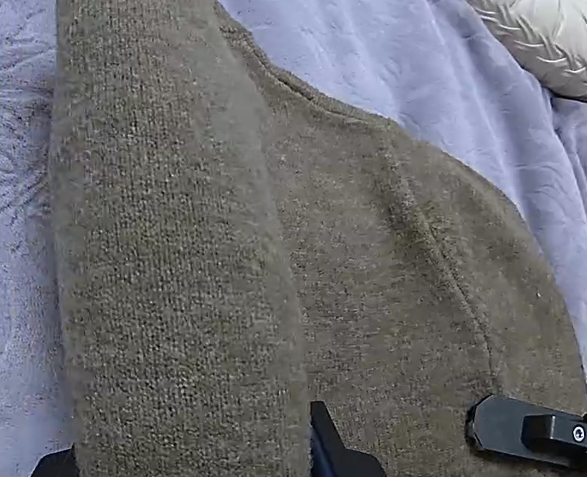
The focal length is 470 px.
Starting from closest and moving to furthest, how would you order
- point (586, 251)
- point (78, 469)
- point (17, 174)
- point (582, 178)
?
1. point (78, 469)
2. point (17, 174)
3. point (586, 251)
4. point (582, 178)

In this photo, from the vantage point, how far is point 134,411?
0.078m

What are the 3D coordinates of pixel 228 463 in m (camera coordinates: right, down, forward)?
(-0.011, 0.042, 0.079)

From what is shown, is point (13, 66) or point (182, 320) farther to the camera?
point (13, 66)

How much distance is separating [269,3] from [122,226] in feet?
0.756

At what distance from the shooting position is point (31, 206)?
0.137 meters

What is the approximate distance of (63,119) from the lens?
0.325ft

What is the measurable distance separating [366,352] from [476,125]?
0.275 meters

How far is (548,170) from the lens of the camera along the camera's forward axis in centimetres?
39.4

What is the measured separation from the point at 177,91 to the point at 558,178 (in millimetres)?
401

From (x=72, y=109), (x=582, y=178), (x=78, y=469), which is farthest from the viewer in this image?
(x=582, y=178)

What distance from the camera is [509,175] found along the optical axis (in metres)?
0.377

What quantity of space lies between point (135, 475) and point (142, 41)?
98 millimetres

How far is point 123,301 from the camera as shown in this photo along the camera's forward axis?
0.280 feet

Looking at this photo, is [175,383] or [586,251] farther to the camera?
[586,251]

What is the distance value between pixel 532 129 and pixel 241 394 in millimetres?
434

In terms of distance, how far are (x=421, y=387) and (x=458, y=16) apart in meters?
0.473

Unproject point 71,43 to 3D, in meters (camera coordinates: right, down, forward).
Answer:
(-0.054, -0.052, 0.103)

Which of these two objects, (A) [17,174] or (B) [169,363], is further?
(A) [17,174]

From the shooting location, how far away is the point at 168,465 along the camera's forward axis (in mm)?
76

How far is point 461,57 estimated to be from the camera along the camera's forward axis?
451 millimetres

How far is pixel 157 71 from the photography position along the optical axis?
0.339 ft

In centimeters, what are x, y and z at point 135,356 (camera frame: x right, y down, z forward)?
(-2.9, 2.2, 8.2)
